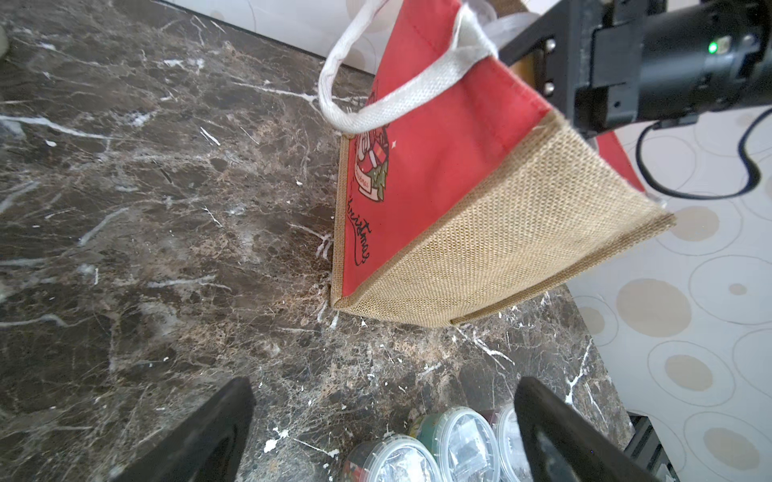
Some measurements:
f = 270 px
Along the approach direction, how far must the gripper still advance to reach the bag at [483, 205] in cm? 9.0 centimetres.
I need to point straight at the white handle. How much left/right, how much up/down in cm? Right 4.6 centimetres and up 10.9 centimetres.
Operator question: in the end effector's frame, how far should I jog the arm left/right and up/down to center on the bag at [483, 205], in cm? Right 6.0 centimetres and up 3.3 centimetres.
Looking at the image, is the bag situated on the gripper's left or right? Right.
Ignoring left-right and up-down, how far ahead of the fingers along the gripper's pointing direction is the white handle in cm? 10.6 centimetres.
